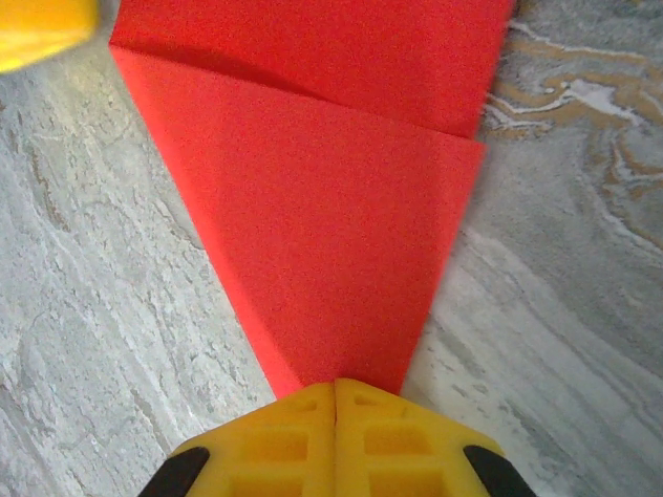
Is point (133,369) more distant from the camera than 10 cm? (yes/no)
yes
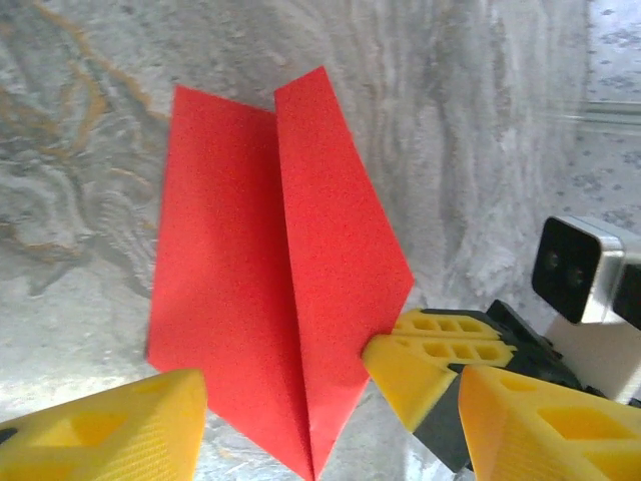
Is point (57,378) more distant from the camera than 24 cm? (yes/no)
no
